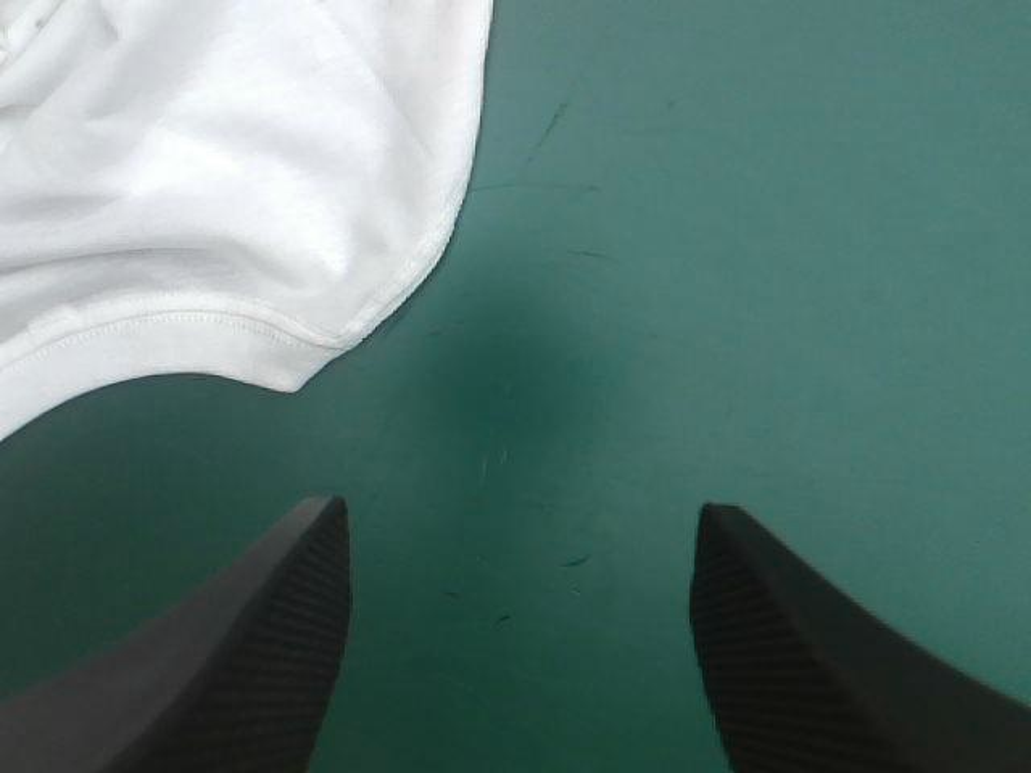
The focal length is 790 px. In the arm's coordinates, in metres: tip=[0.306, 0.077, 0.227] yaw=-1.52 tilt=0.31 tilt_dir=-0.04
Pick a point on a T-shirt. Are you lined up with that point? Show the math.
T-shirt: at (234, 176)
Where the gripper would land: (503, 421)
Gap right in the picture ≈ -0.086 m
Gap up in the picture ≈ 0.078 m
Picture right, in the arm's axes = (cos(yaw), sin(yaw)) = (cos(-1.52), sin(-1.52)) = (0.051, -0.999)
Picture up, in the arm's axes = (-sin(yaw), cos(yaw)) = (0.999, 0.051)
Move = gap right × picture right + gap up × picture up = -0.086 × (0.051, -0.999) + 0.078 × (0.999, 0.051) = (0.074, 0.090) m
Goal = tip + move = (0.306, 0.077) + (0.074, 0.090) = (0.380, 0.167) m
Distance to move = √(0.074² + 0.090²) = 0.117 m
Lined up (within 0.02 m)? 0.117 ≥ 0.02, so no
